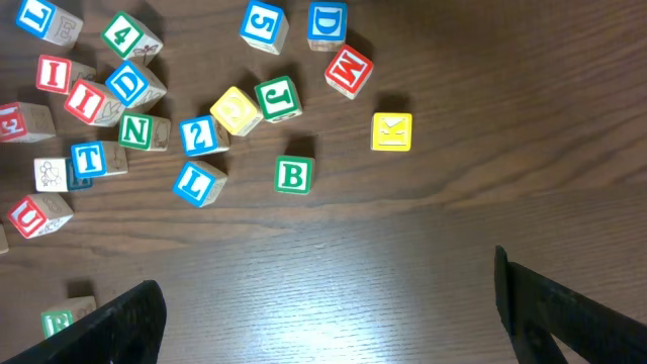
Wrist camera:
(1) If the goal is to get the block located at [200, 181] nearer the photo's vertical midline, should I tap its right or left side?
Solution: Left.
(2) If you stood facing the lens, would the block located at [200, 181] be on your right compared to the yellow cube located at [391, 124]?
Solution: Yes.
